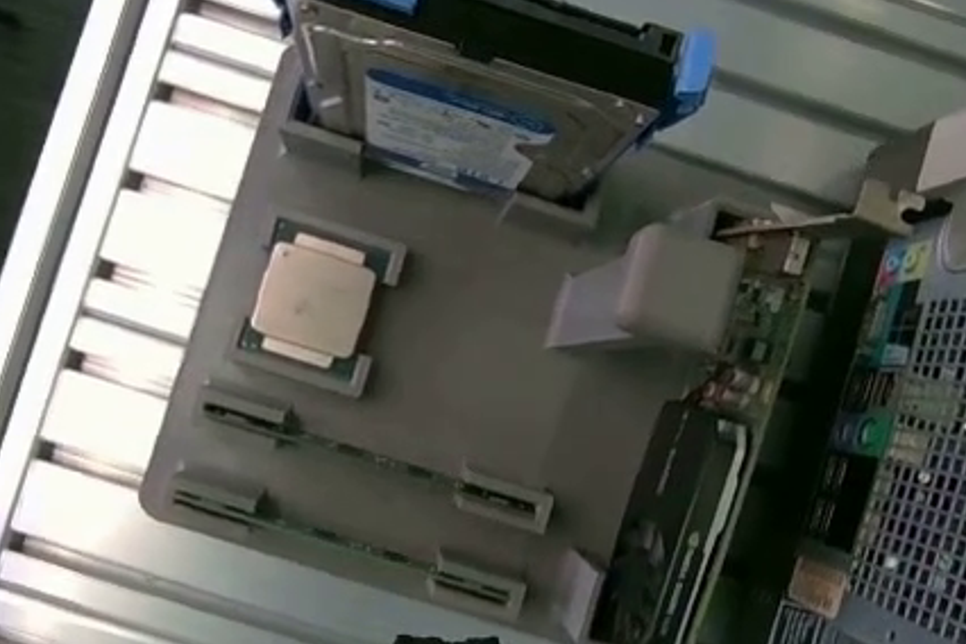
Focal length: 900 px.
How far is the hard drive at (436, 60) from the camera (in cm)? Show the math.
Actual size ≈ 10.5 cm
Endpoints: (282, 6), (650, 135)
Apparent size = √((650 - 282)² + (135 - 6)²) = 390 px
Distance from the camera = focal length × actual size / apparent size = 900 × 10.5 / 390 = 24.2 cm
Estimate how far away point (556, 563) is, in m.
0.37
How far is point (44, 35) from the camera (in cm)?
121.9
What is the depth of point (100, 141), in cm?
38.7
